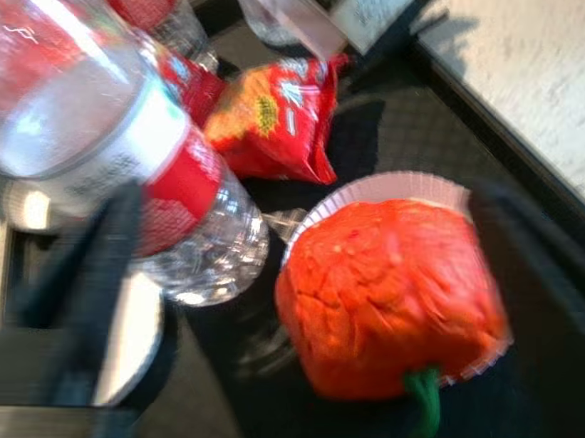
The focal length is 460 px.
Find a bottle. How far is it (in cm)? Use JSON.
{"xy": [19, 58], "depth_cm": 14.0}
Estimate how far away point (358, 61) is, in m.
0.303
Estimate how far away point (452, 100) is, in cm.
27.1
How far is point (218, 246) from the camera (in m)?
0.223
